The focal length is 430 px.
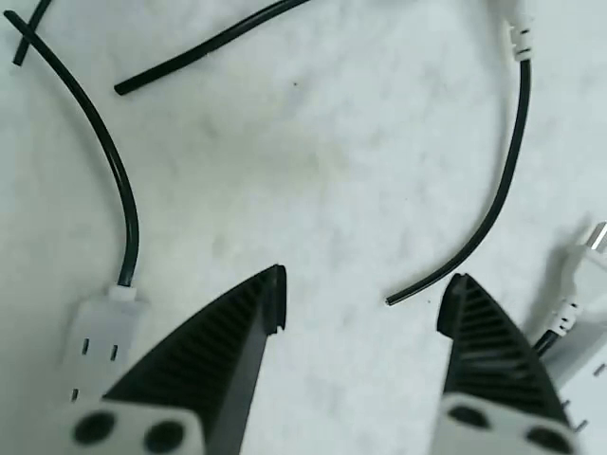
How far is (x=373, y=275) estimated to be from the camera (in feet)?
0.647

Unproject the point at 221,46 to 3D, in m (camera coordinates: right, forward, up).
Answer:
(-0.041, 0.192, 0.081)

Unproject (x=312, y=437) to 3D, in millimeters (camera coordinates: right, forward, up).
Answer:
(-1, 201, -98)

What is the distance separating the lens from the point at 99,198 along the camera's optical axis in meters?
0.196

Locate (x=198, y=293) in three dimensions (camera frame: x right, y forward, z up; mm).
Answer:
(-53, 198, -30)

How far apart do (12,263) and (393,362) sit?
18.2 centimetres

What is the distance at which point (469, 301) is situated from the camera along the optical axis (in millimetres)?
110

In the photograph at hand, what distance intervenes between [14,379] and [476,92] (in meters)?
0.251

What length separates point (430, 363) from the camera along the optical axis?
0.654 feet

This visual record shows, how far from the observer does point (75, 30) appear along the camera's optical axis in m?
0.192

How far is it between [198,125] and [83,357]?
0.394ft

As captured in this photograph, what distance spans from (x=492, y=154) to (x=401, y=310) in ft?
0.268

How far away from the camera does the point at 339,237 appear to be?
19.6 centimetres

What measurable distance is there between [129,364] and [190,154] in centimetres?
10.1

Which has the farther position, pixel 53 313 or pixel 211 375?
pixel 53 313

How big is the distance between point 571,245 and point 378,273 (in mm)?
88

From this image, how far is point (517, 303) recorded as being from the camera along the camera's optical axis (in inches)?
7.78

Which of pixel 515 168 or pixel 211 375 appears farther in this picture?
pixel 515 168

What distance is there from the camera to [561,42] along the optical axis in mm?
191

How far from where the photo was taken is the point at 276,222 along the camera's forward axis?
0.196 metres

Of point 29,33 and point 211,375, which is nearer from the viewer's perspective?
point 211,375
